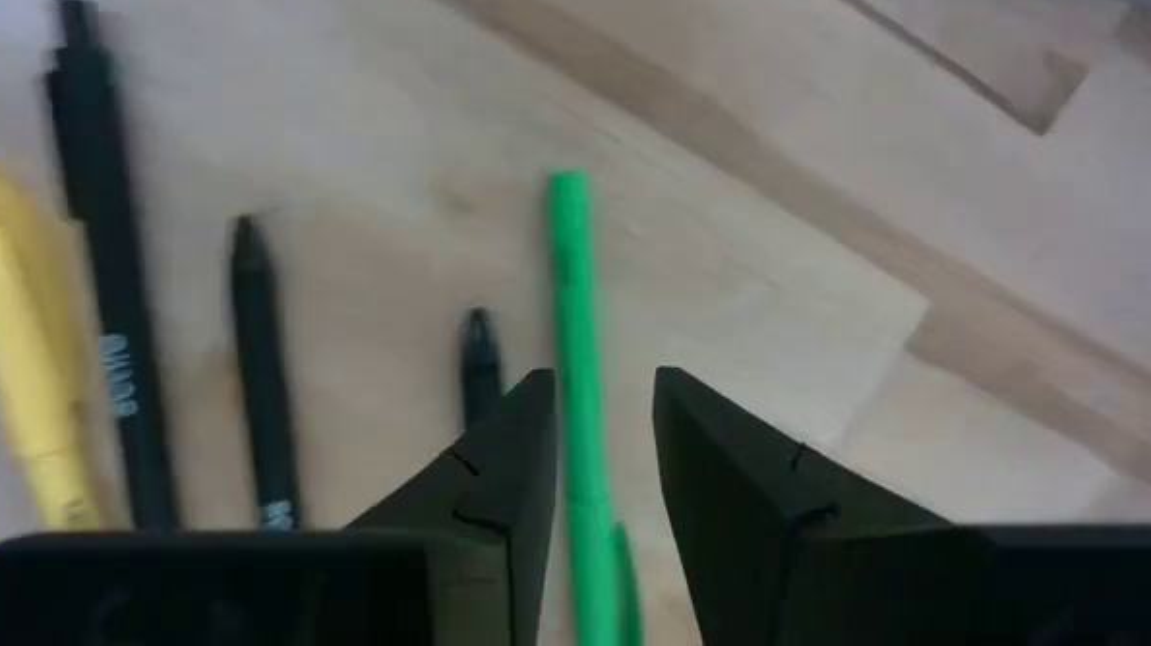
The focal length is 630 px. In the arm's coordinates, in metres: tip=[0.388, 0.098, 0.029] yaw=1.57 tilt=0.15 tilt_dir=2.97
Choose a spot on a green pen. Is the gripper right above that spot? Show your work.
Green pen: at (573, 318)
Spot straight below the gripper: (598, 344)
Gap right in the image ≈ -0.006 m
Gap up in the image ≈ 0.006 m
Image right, in the arm's axes = (cos(yaw), sin(yaw)) = (cos(1.57), sin(1.57)) = (0.001, 1.000)
Image up, in the arm's axes = (-sin(yaw), cos(yaw)) = (-1.000, 0.001)
Move = gap right * image right + gap up * image up = -0.006 * (0.001, 1.000) + 0.006 * (-1.000, 0.001) = (-0.006, -0.006) m
Target = tip + move = (0.388, 0.098) + (-0.006, -0.006) = (0.382, 0.092) m
Distance to move = sqrt((-0.006)^2 + (-0.006)^2) = 0.008 m
Lined up (within 0.02 m)? 0.008 < 0.02, so yes
